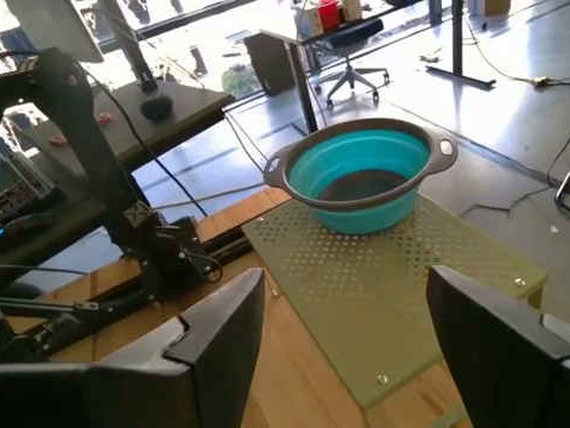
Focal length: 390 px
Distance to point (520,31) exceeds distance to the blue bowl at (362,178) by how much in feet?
9.6 feet
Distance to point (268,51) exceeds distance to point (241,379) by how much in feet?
11.1 feet
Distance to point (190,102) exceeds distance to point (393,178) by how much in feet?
1.8 feet
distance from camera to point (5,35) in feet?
9.8 feet
